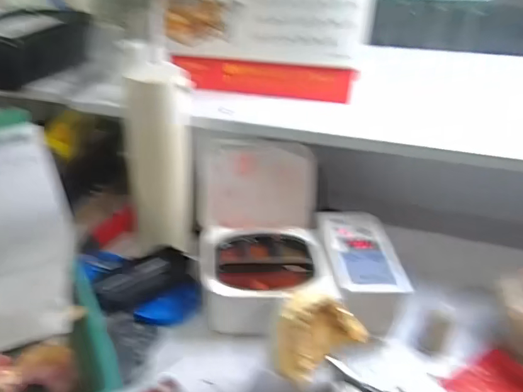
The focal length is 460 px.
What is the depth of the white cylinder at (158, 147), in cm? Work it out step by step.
Edge pixels: (157, 45), (159, 246)
Real size ≈ 22.7 cm
Size in pixels = √((159 - 157)² + (246 - 45)²) = 201 px
Depth = focal length × real size / size in pixels = 460 × 22.7 / 201 = 52.0 cm
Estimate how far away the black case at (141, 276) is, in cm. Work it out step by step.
Edge pixels: (99, 304), (187, 255)
Real size ≈ 11.0 cm
Size in pixels = √((187 - 99)² + (304 - 255)²) = 101 px
Depth = focal length × real size / size in pixels = 460 × 11.0 / 101 = 50.1 cm
